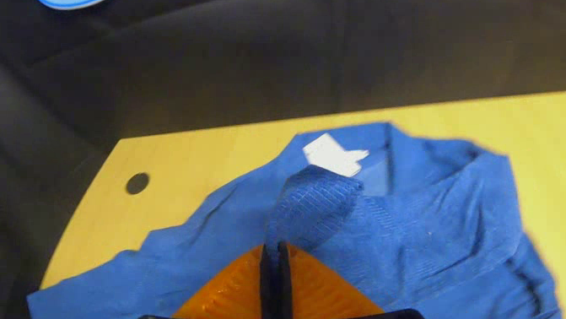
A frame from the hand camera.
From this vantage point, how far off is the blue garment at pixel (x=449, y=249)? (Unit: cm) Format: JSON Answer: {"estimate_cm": 24.8}
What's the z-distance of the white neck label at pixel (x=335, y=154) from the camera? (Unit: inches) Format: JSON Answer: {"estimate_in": 15.9}
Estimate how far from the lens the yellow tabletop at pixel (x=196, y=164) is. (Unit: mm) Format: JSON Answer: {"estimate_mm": 459}
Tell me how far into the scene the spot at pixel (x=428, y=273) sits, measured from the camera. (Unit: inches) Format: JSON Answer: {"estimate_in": 9.1}
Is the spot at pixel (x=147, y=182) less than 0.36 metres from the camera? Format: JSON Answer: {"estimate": false}
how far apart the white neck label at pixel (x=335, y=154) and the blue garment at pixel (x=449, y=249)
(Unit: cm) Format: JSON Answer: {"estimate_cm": 22.6}
